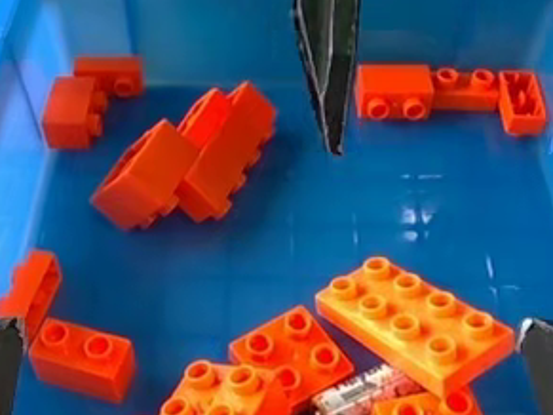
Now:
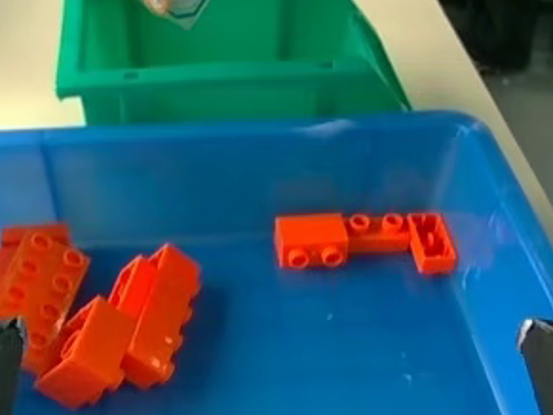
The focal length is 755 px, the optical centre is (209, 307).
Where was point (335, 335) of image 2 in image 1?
[409, 188]
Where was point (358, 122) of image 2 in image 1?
out of view
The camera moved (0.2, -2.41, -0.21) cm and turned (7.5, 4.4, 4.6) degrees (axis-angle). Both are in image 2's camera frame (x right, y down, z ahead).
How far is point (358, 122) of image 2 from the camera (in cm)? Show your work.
Same point in image 1: out of view, so can't triangulate
Estimated depth ≈ 31.0 cm
